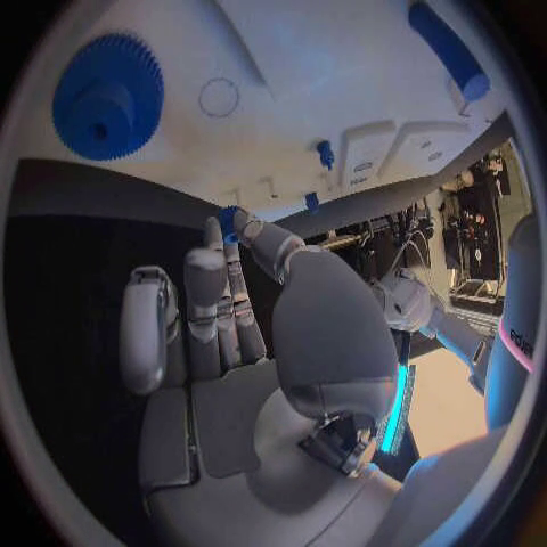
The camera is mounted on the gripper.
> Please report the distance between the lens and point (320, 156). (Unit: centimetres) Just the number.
12.6
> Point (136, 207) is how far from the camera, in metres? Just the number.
0.132
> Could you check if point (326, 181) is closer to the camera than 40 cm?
yes
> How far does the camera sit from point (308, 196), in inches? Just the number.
8.9
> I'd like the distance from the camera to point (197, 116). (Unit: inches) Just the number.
2.7
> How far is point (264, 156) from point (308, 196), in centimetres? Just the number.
11.9
